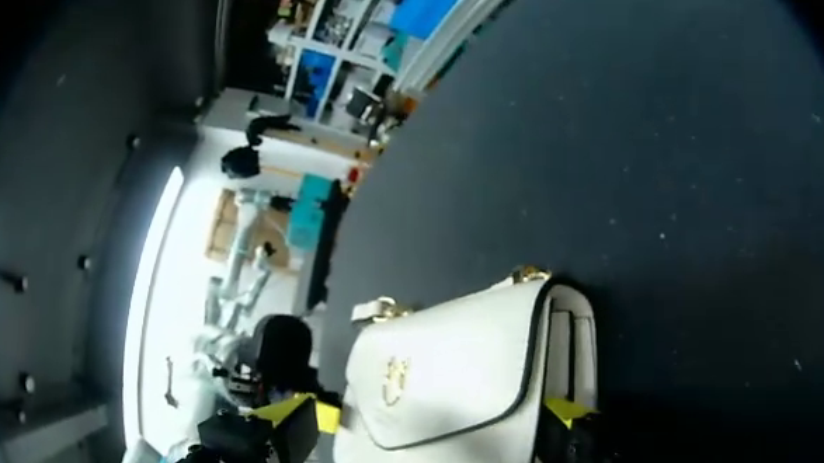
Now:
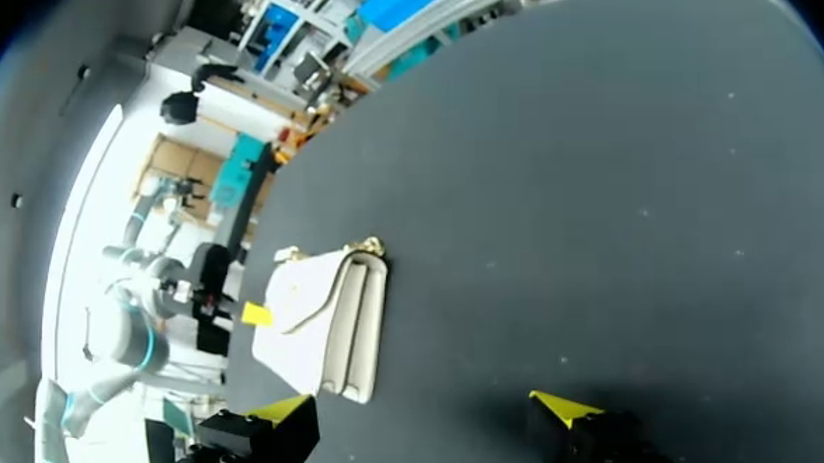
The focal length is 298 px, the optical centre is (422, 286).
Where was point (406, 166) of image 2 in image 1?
[492, 147]
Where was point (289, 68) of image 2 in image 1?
[341, 108]
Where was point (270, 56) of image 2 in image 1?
[319, 101]
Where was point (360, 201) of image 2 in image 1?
[443, 204]
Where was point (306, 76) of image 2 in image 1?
[360, 111]
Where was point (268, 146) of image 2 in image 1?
[337, 184]
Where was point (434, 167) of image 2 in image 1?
[531, 136]
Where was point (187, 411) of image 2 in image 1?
hidden
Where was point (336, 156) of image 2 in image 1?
[405, 166]
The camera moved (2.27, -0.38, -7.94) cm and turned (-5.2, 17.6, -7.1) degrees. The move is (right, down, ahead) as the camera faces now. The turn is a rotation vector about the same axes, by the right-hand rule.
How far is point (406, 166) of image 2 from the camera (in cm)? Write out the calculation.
Same point in image 1: (492, 147)
Lens distortion: too large to triangulate
Depth ≈ 30.7 cm
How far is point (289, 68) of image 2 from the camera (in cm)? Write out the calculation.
Same point in image 1: (341, 108)
Lens distortion: too large to triangulate
Depth ≈ 240.7 cm
